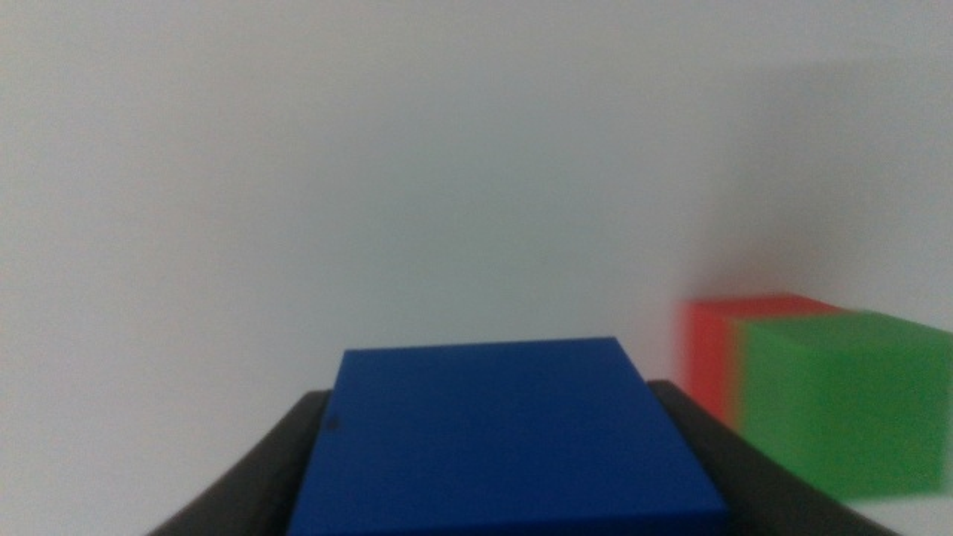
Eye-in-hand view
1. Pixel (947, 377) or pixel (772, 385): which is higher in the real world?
Pixel (947, 377)
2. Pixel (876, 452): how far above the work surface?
0.081 meters
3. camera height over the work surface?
0.269 meters
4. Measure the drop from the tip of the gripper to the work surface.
0.154 meters
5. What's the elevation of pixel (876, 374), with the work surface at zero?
0.081 meters
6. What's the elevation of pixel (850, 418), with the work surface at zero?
0.080 meters
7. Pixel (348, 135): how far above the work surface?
0.000 meters
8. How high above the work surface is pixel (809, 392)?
0.077 meters
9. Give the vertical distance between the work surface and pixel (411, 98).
0.000 meters
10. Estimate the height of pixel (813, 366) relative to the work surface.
0.078 meters
